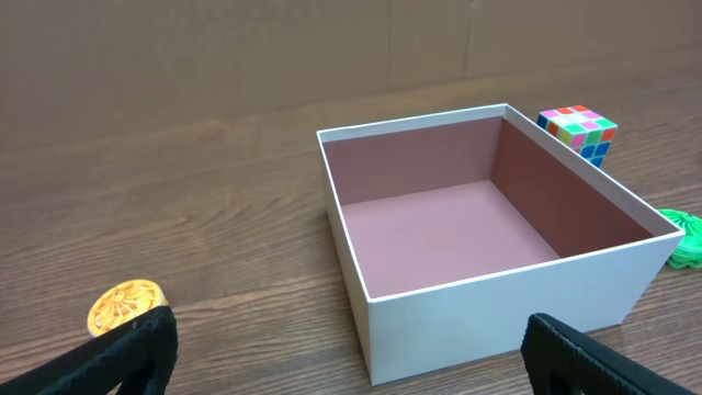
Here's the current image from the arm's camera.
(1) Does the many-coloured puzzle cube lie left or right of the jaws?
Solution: Right
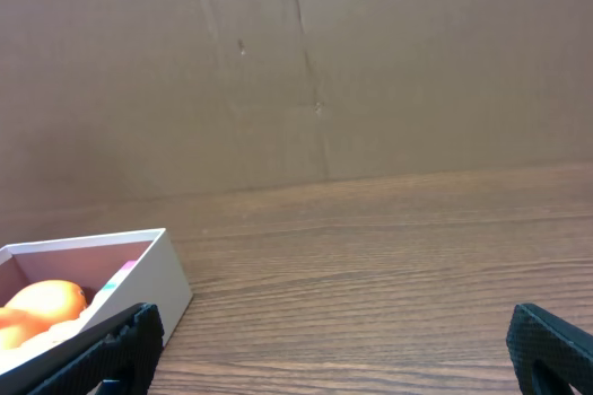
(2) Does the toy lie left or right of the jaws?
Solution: Left
